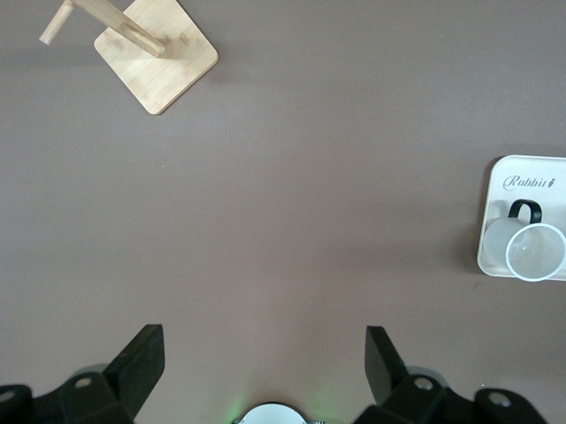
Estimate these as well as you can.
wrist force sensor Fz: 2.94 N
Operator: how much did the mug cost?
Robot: Can't tell the mug's price from a photo.
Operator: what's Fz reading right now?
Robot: 2.94 N
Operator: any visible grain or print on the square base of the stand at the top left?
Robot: It has a light wood look with no print that I can see.
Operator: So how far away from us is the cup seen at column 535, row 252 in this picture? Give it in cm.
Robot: 57.9
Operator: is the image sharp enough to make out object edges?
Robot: yes, edges are clear
